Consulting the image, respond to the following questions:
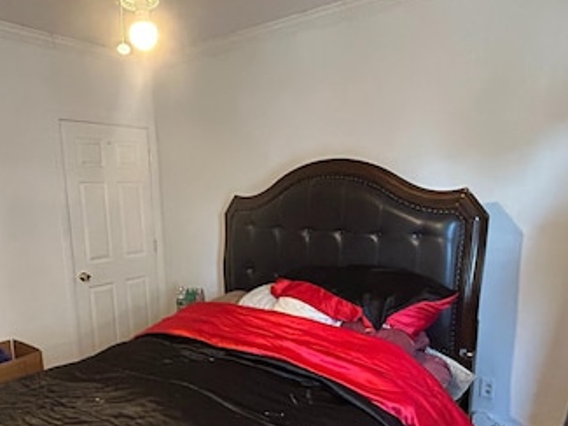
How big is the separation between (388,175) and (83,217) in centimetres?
208

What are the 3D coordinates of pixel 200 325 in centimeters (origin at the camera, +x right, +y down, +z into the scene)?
(-44, 59, 241)

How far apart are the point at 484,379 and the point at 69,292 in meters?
2.68

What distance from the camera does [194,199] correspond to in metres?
3.71

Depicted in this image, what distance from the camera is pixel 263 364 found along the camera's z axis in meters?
2.05

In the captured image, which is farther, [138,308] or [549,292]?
[138,308]

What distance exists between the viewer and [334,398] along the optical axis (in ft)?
5.89

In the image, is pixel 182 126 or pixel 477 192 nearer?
pixel 477 192

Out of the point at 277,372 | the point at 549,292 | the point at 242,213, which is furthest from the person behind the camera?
the point at 242,213

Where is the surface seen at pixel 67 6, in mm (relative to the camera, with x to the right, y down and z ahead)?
(-1219, -1131, 2748)

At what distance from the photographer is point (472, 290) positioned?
2.49 metres

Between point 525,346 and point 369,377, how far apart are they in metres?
1.15

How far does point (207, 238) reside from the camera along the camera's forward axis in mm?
3673

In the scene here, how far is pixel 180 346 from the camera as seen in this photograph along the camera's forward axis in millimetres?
2321

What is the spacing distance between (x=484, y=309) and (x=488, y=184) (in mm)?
651

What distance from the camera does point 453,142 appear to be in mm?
2764

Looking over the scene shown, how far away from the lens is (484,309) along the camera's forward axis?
2.69 m

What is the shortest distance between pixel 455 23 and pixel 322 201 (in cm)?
109

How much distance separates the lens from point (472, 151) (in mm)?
2720

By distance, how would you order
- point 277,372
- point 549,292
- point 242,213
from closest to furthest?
point 277,372 → point 549,292 → point 242,213

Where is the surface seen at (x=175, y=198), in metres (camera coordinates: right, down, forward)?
(-0.88, -0.10, 3.82)

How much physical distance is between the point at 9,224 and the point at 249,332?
5.87 feet
